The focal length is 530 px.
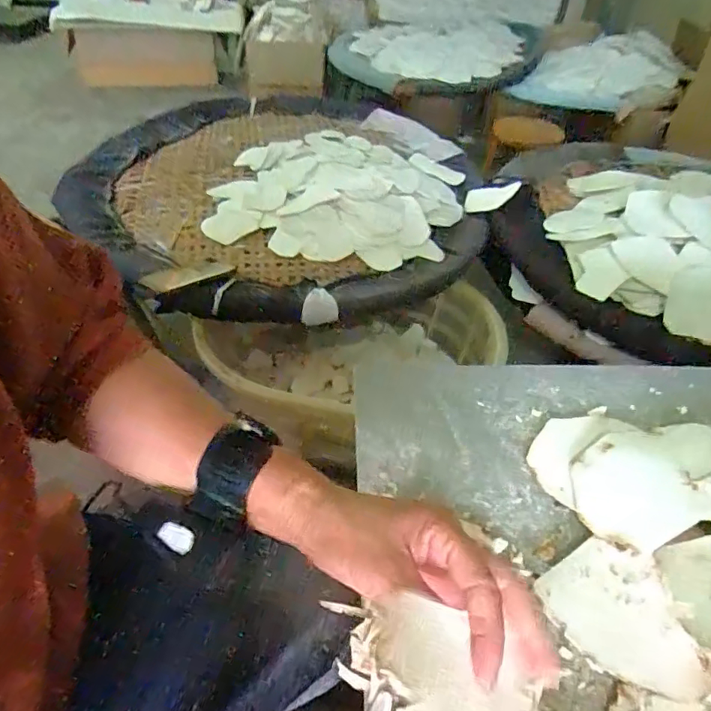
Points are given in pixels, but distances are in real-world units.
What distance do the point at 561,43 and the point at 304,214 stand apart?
1.992 meters

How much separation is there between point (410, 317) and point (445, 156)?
0.518 metres

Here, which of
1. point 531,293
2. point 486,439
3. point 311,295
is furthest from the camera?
point 531,293

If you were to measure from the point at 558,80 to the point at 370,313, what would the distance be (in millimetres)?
1606

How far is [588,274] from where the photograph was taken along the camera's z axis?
0.999 m

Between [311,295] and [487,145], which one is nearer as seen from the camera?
[311,295]

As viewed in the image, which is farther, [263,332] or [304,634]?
[263,332]

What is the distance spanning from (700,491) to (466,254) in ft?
2.558

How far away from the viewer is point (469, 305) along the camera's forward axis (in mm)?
1126

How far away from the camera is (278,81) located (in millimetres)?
2639

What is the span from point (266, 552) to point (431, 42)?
105.14 inches

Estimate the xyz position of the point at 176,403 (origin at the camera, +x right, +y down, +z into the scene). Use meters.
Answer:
(-0.111, 0.030, 0.327)

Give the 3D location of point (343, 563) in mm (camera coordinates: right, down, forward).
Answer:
(-6, 109, 276)

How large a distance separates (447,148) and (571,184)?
34.8cm

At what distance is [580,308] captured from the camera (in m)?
1.016

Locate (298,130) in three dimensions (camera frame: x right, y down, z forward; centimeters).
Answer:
(-16.6, -65.9, 154.6)

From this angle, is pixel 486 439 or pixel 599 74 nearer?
pixel 486 439

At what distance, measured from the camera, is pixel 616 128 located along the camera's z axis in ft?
6.984

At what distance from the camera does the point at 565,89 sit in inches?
83.17

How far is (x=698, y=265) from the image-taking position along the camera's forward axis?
3.111 ft

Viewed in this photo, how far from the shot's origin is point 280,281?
3.370ft

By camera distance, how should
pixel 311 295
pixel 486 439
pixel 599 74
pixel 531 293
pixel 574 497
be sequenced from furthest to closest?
pixel 599 74, pixel 531 293, pixel 311 295, pixel 486 439, pixel 574 497

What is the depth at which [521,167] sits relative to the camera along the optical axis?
50.71 inches
